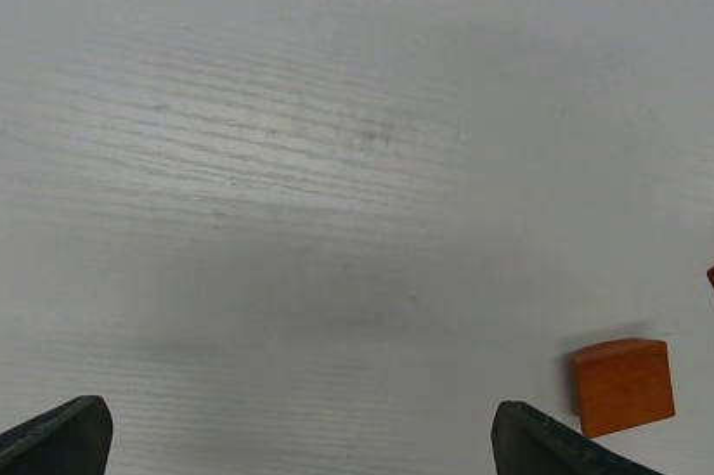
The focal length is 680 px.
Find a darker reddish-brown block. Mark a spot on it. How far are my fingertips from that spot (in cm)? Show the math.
Where the fingertips would meet: at (300, 414), depth ≈ 14.9 cm
Darker reddish-brown block: at (623, 377), depth ≈ 24.4 cm
Forward = object depth − fingertip depth = 24.4 − 14.9 = 9.5 cm
Right of the fingertips ≈ 11.3 cm
Down from the fingertips ≈ -0.2 cm
Straight-line distance = √(forward² + right² + down²) = √(9.5² + 11.3² + (-0.2)²) = 14.8 cm
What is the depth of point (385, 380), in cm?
25.3
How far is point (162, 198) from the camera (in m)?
0.234
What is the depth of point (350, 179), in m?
0.239
